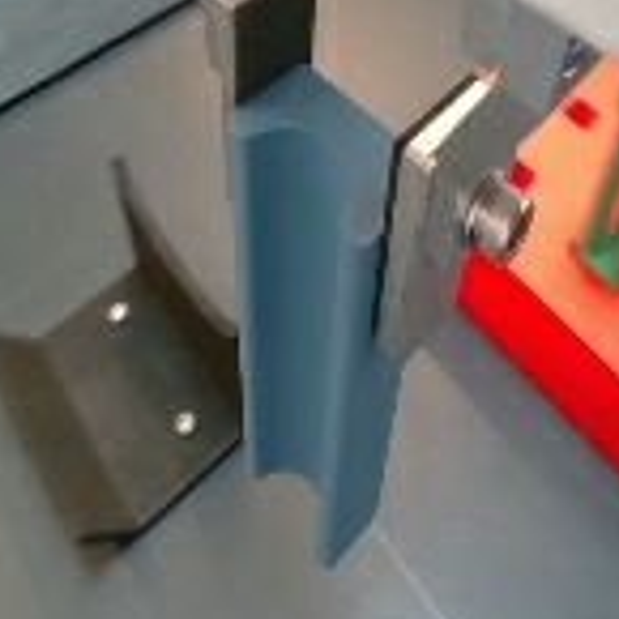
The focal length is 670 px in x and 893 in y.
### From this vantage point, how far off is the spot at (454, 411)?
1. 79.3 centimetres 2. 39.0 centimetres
2

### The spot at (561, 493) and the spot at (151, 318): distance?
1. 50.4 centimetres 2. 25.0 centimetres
2

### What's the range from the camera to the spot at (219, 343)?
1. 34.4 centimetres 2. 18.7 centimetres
1

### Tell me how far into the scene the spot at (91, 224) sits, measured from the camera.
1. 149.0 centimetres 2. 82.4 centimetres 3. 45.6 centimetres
3

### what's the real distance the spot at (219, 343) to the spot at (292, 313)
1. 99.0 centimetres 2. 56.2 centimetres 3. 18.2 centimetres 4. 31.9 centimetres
3

